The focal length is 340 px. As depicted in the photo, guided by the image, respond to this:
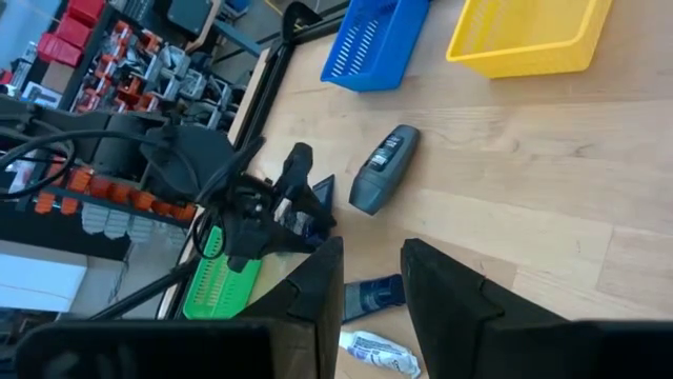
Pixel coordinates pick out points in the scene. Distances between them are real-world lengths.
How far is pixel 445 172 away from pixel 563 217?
4.58 inches

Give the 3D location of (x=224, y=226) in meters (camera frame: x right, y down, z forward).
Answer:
(-0.121, 0.037, 0.359)

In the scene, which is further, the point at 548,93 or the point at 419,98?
the point at 419,98

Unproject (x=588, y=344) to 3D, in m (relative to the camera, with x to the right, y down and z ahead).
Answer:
(0.027, 0.016, 0.036)

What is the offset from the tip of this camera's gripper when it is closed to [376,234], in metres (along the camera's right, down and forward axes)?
(0.033, 0.029, 0.277)

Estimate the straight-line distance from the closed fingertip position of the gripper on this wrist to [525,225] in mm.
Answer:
216

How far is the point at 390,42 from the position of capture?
0.41 meters

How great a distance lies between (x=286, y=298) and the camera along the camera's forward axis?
6.5 centimetres

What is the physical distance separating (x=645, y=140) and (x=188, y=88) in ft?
7.41

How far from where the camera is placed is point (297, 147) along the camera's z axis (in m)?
0.39

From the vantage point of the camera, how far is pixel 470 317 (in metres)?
0.06

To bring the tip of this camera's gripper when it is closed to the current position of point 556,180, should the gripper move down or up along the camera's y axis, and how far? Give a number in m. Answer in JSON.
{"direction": "up", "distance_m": 0.027}

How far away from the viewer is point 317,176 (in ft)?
1.67

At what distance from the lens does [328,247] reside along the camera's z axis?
0.10m

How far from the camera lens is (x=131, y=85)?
193.0 cm

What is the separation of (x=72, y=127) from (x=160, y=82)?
6.339 feet

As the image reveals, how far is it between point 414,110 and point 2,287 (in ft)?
16.59

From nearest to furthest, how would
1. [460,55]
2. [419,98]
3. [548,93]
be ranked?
[548,93] → [460,55] → [419,98]

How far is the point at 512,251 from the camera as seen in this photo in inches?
10.77

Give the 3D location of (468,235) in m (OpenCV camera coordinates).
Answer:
(0.117, 0.039, 0.306)

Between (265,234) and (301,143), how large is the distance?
11.3cm

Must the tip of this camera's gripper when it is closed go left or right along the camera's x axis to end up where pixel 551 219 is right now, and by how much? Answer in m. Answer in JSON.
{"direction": "right", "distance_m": 0.154}

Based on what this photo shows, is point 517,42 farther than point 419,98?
No

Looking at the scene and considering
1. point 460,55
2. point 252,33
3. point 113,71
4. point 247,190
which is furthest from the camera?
point 252,33

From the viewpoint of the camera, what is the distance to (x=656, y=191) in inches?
8.69

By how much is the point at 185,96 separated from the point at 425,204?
2.12 meters
